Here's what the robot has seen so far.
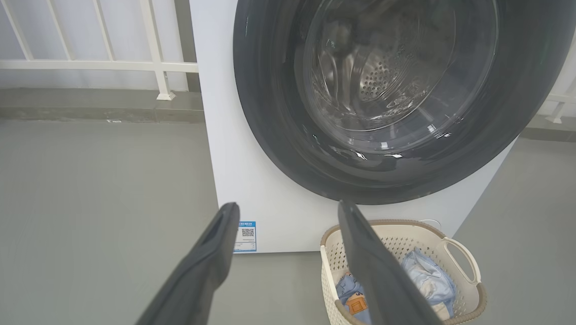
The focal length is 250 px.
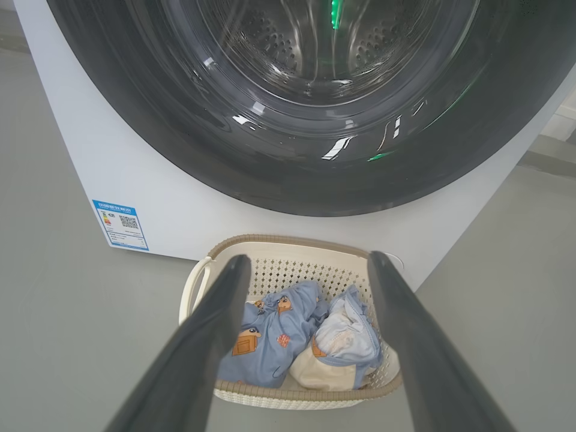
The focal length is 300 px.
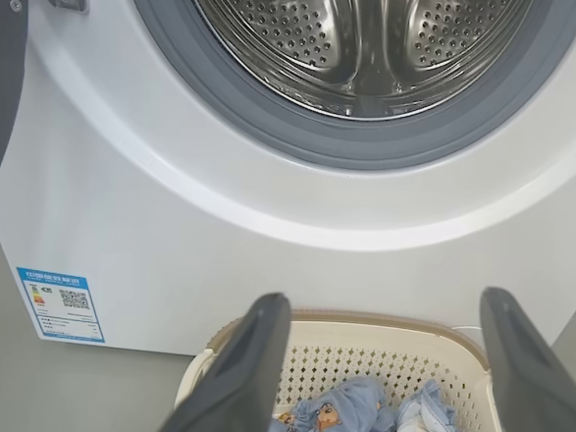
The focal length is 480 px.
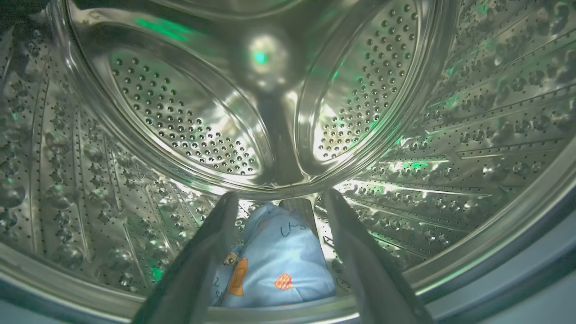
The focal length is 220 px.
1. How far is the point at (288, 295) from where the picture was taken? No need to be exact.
20 centimetres
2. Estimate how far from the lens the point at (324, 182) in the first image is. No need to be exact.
44 centimetres
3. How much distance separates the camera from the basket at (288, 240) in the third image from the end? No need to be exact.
47 centimetres
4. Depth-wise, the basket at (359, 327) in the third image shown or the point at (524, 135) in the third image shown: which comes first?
the point at (524, 135) in the third image shown
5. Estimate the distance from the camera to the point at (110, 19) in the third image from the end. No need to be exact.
27 centimetres
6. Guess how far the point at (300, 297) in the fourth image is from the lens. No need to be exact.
20 centimetres
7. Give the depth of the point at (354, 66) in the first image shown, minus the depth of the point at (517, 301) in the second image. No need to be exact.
-19 centimetres
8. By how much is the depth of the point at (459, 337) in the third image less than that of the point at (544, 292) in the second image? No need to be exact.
16 centimetres
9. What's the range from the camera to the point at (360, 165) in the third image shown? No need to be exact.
41 centimetres
